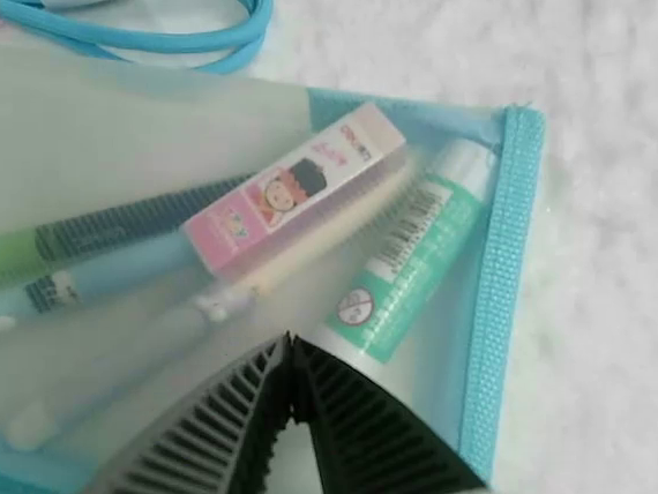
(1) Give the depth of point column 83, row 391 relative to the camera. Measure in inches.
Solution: 6.3 inches.
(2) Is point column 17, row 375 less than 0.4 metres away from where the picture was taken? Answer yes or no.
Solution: Yes.
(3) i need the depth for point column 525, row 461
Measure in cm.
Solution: 15.1 centimetres.
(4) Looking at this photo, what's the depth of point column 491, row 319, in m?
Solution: 0.153 metres.
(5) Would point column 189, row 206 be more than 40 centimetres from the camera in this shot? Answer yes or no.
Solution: No.
